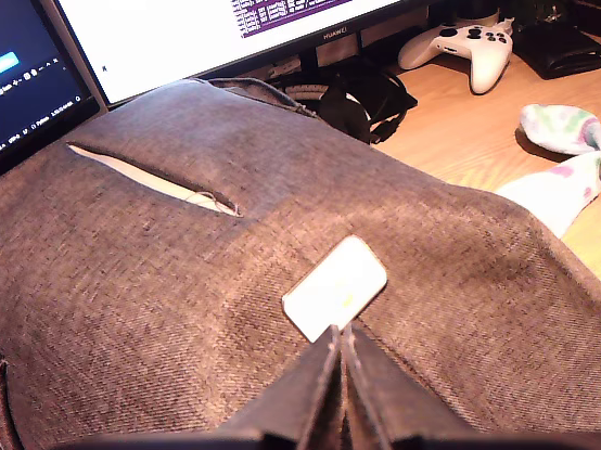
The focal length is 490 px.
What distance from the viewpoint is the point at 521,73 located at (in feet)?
2.156

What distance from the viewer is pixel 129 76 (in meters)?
0.525

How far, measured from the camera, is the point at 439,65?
712 mm

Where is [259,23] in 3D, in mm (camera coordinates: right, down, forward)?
(-44, -220, 544)

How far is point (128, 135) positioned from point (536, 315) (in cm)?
29.0

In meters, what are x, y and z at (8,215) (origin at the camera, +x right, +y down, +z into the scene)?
(-0.191, -0.006, 0.334)

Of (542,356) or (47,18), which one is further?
(47,18)

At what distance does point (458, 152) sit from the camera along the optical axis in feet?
1.852

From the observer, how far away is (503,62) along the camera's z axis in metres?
0.635

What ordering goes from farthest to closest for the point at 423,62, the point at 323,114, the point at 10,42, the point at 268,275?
1. the point at 423,62
2. the point at 323,114
3. the point at 10,42
4. the point at 268,275

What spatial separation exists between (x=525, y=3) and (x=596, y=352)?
0.617 m

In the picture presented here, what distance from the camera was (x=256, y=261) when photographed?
0.752 feet

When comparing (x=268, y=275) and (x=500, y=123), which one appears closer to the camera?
(x=268, y=275)

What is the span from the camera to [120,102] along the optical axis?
53.6 cm

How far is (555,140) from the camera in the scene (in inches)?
20.26

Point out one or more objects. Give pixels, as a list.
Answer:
- backpack (189, 280)

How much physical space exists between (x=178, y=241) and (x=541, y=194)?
353 mm

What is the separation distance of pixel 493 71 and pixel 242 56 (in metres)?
0.320
